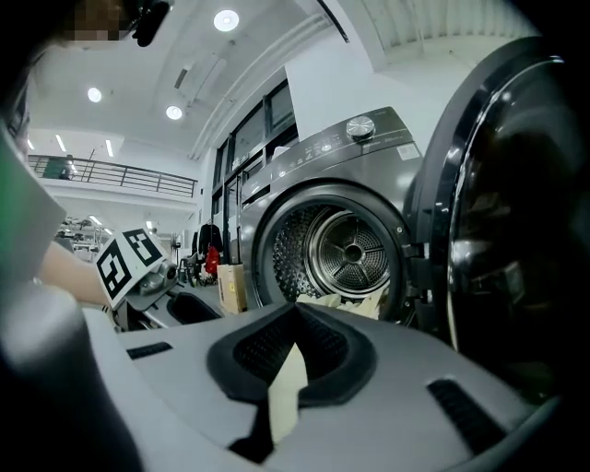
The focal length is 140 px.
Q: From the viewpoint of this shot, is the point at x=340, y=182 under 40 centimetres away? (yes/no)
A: yes
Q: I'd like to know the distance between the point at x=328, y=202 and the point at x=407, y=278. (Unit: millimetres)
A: 232 millimetres
